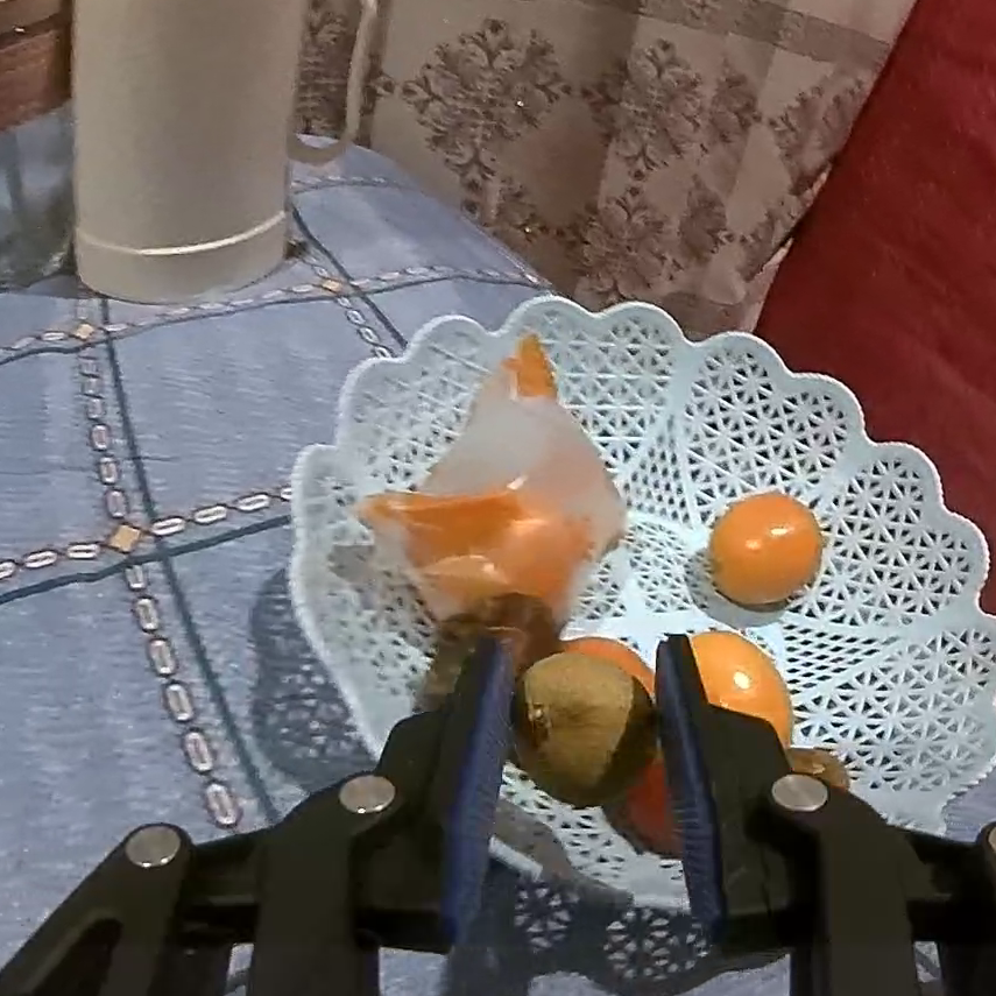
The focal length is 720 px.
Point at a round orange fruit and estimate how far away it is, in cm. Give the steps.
Location: (767, 538)
Edge pixels: (765, 493), (765, 605)
Apparent span = 605 - 493 = 112 px
Physical span ~ 3.8 cm
Distance = focal length * physical span / apparent span = 720 * 3.8 / 112 = 24.4 cm
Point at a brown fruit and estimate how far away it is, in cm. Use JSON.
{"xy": [586, 722], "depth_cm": 11.5}
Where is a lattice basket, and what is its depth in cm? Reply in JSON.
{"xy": [896, 670], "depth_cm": 21.4}
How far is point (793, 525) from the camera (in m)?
0.237
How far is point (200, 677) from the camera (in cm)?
17.8
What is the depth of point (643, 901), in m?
0.114
